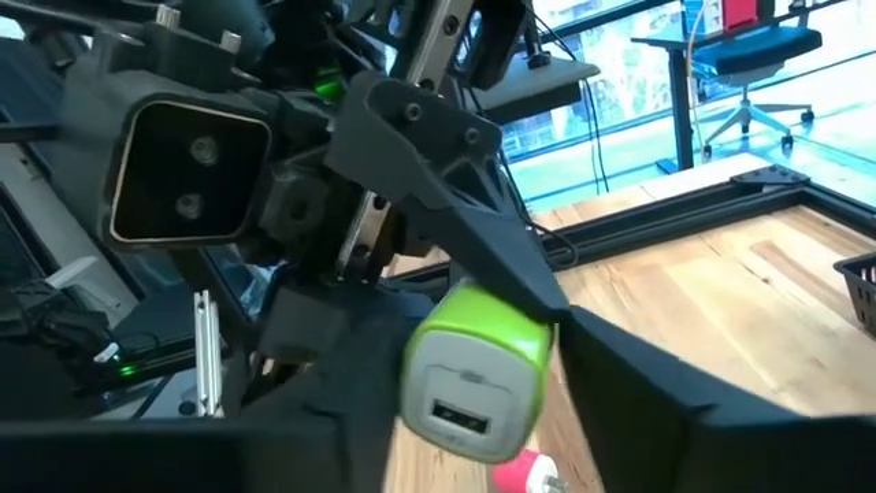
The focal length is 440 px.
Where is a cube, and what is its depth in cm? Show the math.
Pixel: (472, 363)
Edges: (440, 447), (510, 306)
Size in pixels = sqrt((510 - 440)**2 + (447 - 306)**2) = 157 px
Real size ~ 3.3 cm
Depth = focal length * real size / size in pixels = 440 * 3.3 / 157 = 9.2 cm
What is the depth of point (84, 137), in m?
0.12
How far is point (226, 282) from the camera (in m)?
0.57
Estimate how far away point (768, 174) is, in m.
0.55
